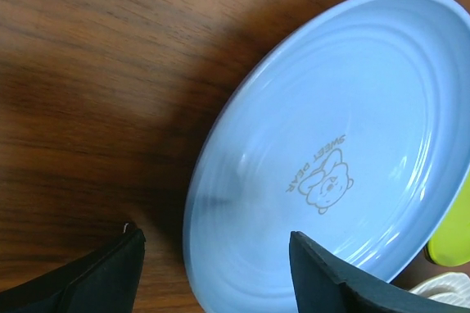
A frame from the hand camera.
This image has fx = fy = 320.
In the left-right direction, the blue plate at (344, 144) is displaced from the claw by 71mm right.
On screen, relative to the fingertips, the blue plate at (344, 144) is higher.
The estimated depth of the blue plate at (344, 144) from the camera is 179mm.
